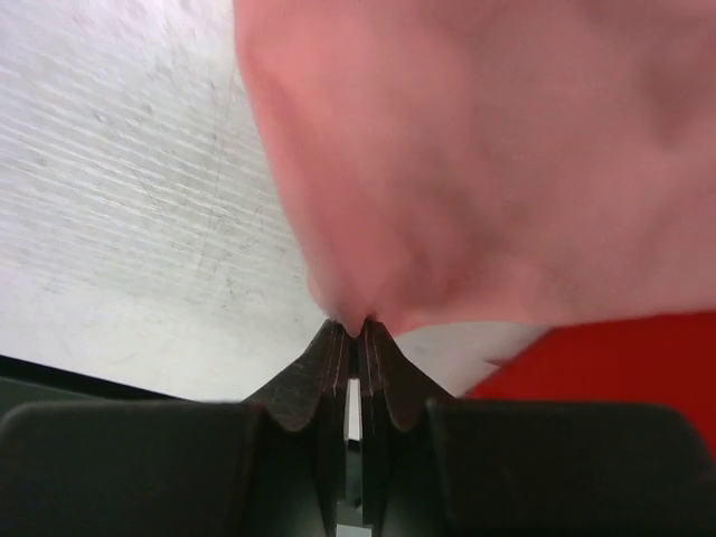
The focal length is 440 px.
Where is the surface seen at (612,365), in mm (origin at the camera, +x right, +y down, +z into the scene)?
(86, 33, 146)

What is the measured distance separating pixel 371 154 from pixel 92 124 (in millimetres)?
76

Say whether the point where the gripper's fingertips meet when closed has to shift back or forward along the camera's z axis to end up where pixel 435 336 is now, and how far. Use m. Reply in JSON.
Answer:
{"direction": "forward", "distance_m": 0.030}

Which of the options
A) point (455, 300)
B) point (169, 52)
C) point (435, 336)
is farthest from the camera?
point (435, 336)

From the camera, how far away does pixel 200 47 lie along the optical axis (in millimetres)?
103

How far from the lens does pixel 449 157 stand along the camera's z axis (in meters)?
0.120

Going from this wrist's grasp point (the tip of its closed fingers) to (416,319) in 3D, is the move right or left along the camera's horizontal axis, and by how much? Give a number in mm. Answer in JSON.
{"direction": "right", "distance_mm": 25}

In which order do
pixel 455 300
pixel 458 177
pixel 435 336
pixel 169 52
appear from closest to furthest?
1. pixel 169 52
2. pixel 458 177
3. pixel 455 300
4. pixel 435 336

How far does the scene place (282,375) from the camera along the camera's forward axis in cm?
9.2

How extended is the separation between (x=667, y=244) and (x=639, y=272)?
0.038ft

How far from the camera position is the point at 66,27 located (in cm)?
10.1

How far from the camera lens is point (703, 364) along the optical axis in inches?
4.89

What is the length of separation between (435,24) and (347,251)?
0.226 feet

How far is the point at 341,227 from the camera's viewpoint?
0.445ft

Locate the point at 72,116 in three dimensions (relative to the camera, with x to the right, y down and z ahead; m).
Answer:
(-0.076, -0.040, 0.117)

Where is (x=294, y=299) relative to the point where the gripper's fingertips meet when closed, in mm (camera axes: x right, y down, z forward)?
(-20, -7, 16)

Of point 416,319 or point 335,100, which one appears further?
point 416,319

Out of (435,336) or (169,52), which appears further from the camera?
(435,336)

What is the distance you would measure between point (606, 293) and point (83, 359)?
218 mm

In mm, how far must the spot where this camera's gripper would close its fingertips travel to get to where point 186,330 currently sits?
75

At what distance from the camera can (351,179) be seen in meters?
0.126

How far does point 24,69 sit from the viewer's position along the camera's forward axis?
0.355 feet

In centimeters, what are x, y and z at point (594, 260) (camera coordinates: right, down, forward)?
(7.6, -0.2, 13.9)

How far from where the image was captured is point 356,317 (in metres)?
0.153

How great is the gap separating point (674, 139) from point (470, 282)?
0.227 ft

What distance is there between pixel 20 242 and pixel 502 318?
17.1 cm

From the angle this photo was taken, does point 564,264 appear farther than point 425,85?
Yes
